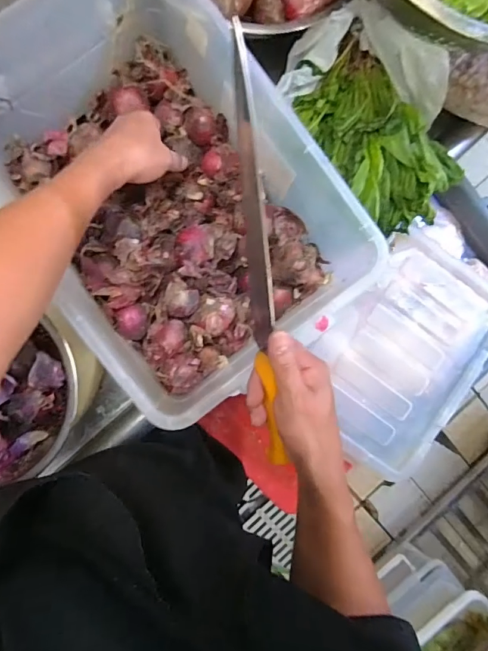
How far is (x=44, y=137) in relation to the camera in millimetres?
547

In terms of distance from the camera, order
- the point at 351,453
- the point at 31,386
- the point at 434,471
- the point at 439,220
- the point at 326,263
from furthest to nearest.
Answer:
the point at 434,471 > the point at 439,220 > the point at 351,453 > the point at 326,263 > the point at 31,386

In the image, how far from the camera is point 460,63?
0.555 m

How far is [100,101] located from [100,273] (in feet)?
0.748

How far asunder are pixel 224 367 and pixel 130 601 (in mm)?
275

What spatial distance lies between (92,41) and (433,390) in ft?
2.463

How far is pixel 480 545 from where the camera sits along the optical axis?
1469mm

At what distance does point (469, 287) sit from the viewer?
0.818 meters

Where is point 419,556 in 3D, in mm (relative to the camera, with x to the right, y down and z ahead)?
(578, 765, 1339)

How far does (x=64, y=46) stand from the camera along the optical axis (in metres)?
0.489

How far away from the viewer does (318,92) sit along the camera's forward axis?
586 mm

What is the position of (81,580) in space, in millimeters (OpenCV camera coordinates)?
(-102, 162, 253)

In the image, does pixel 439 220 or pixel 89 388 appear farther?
pixel 439 220

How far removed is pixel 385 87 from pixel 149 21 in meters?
0.309

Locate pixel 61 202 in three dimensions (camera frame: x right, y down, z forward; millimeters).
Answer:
(-153, -101, 362)

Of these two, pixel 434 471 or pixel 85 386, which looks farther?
pixel 434 471

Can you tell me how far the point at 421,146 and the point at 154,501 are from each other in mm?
571

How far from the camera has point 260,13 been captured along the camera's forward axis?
0.552m

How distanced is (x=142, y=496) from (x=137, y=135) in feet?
1.183

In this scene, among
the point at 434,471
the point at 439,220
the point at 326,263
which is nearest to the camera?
the point at 326,263

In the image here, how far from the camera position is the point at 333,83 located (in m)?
0.586

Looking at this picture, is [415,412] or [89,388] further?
[415,412]

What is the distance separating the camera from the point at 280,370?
13.92 inches
